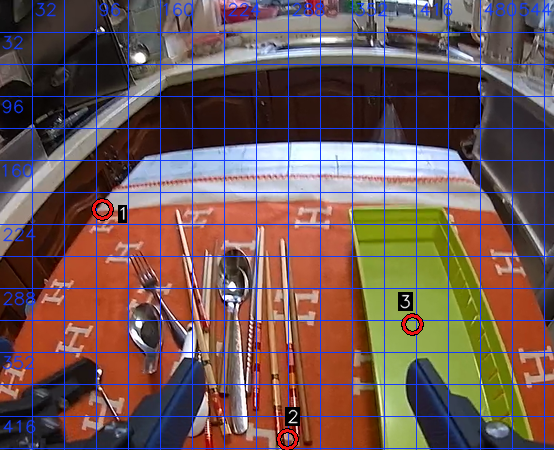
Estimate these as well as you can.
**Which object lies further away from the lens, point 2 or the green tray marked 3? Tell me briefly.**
I think the green tray marked 3.

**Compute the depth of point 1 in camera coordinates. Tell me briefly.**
0.550 m, roughly.

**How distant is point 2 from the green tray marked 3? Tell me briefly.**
Around 0.165 m, point to point.

